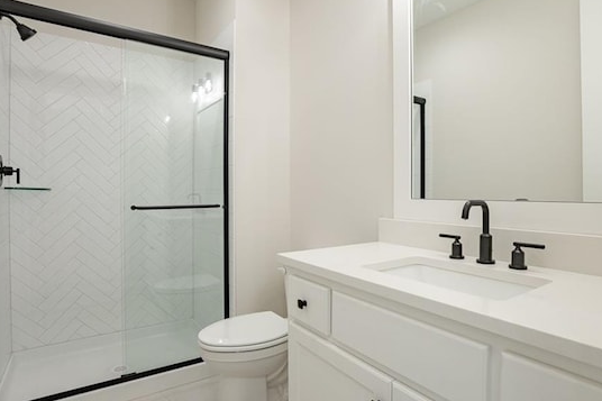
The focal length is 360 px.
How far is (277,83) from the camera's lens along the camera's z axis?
2311 millimetres

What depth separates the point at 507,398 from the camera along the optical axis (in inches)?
25.6

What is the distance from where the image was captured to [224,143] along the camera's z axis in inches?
89.6

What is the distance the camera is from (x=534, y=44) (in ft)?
3.68

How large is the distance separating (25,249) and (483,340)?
277cm

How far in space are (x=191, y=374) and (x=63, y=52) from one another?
7.47 feet

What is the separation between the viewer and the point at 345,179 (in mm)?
1886

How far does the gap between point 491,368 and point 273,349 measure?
1122 mm

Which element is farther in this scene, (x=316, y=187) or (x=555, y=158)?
(x=316, y=187)

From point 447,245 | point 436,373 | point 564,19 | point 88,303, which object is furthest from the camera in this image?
point 88,303

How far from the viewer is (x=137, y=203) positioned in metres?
2.30

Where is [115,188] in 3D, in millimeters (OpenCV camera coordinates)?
(-1300, -89, 2525)

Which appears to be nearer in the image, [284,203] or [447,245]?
[447,245]

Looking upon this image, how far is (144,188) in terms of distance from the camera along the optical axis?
2321 millimetres

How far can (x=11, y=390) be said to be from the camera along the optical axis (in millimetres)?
1920

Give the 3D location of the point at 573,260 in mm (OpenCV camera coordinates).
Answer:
(775, 169, 996)

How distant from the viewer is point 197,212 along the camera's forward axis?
242cm

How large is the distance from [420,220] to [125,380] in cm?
178

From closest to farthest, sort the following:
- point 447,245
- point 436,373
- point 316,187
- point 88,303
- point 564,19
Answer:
point 436,373 < point 564,19 < point 447,245 < point 316,187 < point 88,303

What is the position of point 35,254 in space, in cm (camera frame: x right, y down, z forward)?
(-177, 36, 244)

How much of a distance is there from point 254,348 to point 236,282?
0.64m

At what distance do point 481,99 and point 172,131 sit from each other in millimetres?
1896
